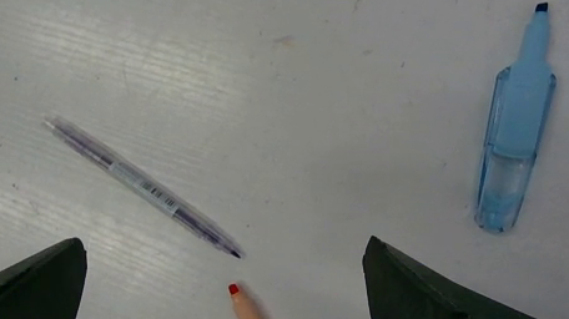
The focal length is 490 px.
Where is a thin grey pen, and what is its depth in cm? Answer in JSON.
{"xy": [70, 133], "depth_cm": 30.3}
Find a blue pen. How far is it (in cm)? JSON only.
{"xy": [524, 84], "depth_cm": 24.5}
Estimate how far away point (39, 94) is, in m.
0.307
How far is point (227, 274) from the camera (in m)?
0.287
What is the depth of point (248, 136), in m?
0.282
